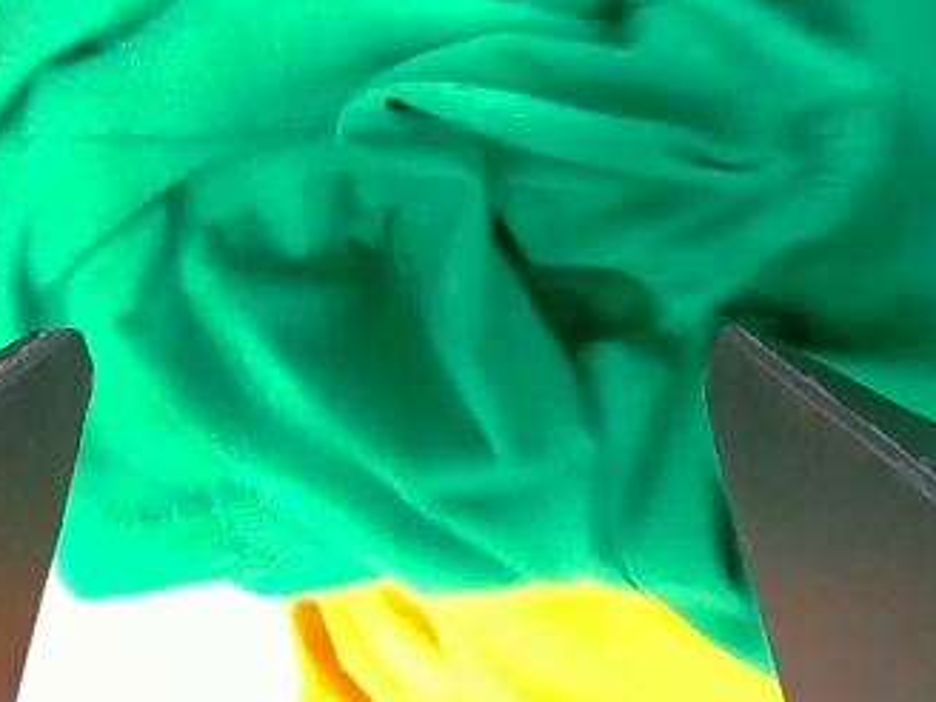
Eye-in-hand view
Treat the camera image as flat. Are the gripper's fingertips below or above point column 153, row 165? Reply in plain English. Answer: In the camera image, the gripper's fingertips are below point column 153, row 165.
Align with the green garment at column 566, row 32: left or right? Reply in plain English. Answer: I'd say right.
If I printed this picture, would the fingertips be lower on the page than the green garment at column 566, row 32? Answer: Yes.
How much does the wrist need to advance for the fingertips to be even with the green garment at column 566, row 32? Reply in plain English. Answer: 39 millimetres from the fingertips.
